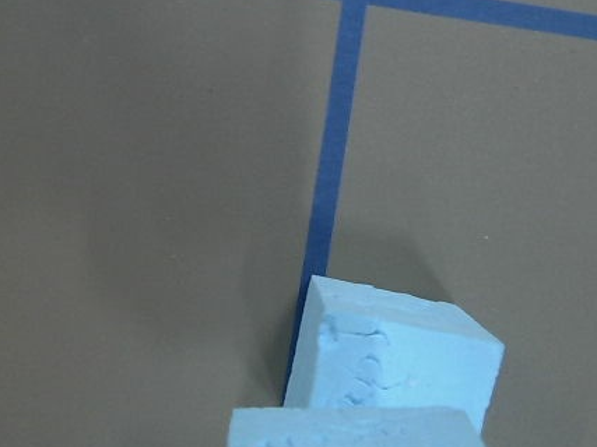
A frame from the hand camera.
Query: What depth would a depth sensor at the camera report for the spot at pixel (x=42, y=210)? Reply in plain English.
Result: Around 25.6 centimetres.
Query: Can you tell how far the spot at pixel (x=4, y=78) is from the camera? Reply in plain English.
Result: Maybe 24.9 centimetres.
Query: How far is the spot at pixel (x=108, y=296) from where the picture was taken? Reply in plain English.
Result: It's 26.2 centimetres away.
Query: What's the distance from my viewpoint to the spot at pixel (x=67, y=430)? Reply in plain English.
Result: 26.7 centimetres or so.
Query: Please give distance of the spot at pixel (x=557, y=21) from the spot at pixel (x=4, y=78). Reply in plain English.
Result: 22.0 centimetres
Query: Estimate the camera's range to the spot at pixel (x=557, y=21). Reply in plain English.
Result: Estimated at 25.9 centimetres.
Query: I want to know how far the spot at pixel (x=178, y=345) is from the camera. Reply in plain English.
Result: Maybe 26.6 centimetres.
Query: What's the depth to the spot at pixel (x=146, y=288)? Reply in plain English.
Result: That's 26.2 centimetres.
